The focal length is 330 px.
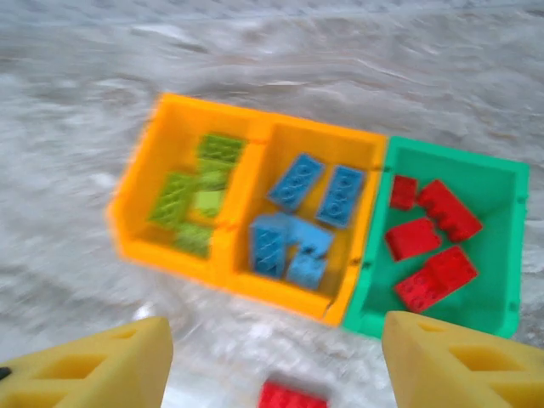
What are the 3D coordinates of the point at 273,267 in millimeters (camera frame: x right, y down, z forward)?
(0, 63, 332)

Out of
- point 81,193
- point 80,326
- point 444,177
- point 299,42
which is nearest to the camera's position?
point 444,177

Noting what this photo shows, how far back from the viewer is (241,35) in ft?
1.540

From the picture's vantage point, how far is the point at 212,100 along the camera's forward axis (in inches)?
17.36

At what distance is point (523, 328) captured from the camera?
0.315 metres

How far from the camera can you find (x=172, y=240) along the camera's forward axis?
0.380 m

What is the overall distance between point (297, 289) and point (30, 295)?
322mm

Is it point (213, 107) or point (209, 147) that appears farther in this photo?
point (209, 147)

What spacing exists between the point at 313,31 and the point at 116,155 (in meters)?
0.315

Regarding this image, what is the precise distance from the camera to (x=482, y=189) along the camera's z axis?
31.4 cm

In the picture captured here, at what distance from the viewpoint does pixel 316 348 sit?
33.4cm

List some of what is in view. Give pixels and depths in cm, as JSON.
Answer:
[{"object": "green bin", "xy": [367, 319], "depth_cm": 29.2}]

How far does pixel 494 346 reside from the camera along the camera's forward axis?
7.0 cm

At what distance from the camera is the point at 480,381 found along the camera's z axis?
57mm

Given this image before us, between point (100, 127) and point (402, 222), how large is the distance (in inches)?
16.01

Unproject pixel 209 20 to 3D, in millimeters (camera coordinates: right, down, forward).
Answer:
(-94, -271, 487)

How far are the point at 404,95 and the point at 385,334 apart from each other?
14.99 inches

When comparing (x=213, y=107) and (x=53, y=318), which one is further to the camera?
(x=53, y=318)
